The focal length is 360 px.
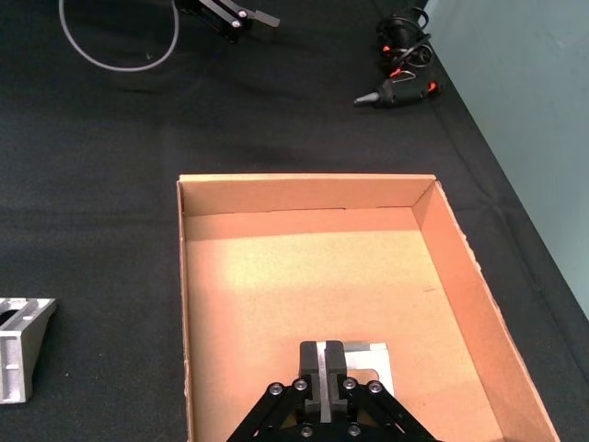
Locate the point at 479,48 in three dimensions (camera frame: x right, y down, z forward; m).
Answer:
(0.395, -0.370, 0.766)

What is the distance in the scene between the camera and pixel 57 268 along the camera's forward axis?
0.738 feet

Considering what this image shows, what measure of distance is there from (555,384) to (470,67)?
0.72 meters

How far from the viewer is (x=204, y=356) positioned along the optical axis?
222 mm

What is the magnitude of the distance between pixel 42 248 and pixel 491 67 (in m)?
0.83

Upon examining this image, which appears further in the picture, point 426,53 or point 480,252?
point 426,53

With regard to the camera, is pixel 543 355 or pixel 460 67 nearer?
pixel 543 355

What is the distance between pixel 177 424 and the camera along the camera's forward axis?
0.647 feet

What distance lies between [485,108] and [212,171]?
682mm

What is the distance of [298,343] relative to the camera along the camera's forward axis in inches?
9.36

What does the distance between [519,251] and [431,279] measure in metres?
0.10

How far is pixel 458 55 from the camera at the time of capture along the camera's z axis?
828mm

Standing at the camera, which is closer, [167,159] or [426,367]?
[426,367]

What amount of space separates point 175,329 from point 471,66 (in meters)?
0.83

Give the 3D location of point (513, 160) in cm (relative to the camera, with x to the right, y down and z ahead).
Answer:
(41.9, -11.7, 68.7)

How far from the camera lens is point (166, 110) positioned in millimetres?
315

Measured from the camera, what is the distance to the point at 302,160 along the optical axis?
325 mm

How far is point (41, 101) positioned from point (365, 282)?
29.4 centimetres

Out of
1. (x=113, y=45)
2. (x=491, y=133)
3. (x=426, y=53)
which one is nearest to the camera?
(x=113, y=45)

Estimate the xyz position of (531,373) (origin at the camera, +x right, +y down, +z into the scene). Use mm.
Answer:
(177, 113, 268)

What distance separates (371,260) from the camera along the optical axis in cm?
28.7

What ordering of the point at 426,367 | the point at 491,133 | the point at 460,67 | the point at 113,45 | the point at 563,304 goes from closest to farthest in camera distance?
the point at 426,367, the point at 563,304, the point at 113,45, the point at 491,133, the point at 460,67

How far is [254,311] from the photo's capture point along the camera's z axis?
0.24 metres
